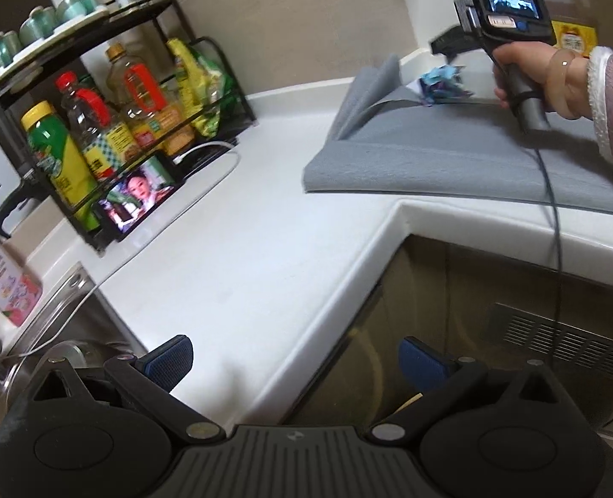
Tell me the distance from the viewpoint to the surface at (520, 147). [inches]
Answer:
Around 10.4 in.
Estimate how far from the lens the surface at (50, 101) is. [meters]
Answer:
Around 0.399 m.
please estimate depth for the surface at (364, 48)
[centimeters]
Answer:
Around 41.7 cm.
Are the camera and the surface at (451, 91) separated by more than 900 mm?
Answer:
No.
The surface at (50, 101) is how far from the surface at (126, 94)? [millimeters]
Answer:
Around 160 mm.
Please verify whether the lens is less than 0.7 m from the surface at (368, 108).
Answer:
Yes.
